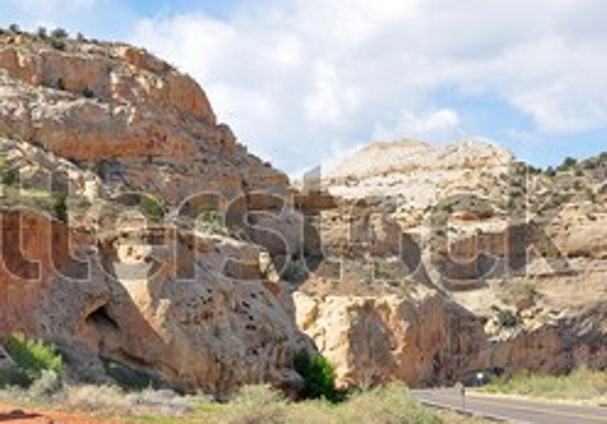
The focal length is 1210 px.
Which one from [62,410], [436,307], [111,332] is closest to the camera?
[62,410]

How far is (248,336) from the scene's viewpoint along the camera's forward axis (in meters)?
50.3

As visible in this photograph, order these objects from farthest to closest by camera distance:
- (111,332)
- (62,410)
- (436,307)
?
(436,307)
(111,332)
(62,410)

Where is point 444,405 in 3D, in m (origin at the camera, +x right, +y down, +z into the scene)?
(5.35, 7.43, 46.94)

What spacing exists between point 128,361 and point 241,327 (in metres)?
6.35

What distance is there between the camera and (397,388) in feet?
128

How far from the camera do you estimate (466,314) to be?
7911 cm

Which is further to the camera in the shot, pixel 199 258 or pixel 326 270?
pixel 326 270

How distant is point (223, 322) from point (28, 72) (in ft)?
118

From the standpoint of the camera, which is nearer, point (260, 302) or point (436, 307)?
point (260, 302)

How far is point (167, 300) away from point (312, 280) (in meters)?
28.3

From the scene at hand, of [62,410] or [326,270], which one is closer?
[62,410]

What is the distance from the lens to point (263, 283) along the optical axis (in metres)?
54.7

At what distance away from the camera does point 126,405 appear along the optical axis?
33.6m

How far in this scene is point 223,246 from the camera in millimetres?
53386

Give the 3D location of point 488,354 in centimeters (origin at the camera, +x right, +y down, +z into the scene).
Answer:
(1204, 936, 8085)

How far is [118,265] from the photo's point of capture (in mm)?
46356

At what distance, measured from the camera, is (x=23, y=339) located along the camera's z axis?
4066 cm

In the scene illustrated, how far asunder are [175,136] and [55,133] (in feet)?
33.8

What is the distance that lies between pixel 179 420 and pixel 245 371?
16.7 metres

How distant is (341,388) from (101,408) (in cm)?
3073

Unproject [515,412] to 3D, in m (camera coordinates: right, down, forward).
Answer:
(7.42, 7.10, 43.50)

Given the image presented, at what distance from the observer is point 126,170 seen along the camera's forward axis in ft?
246
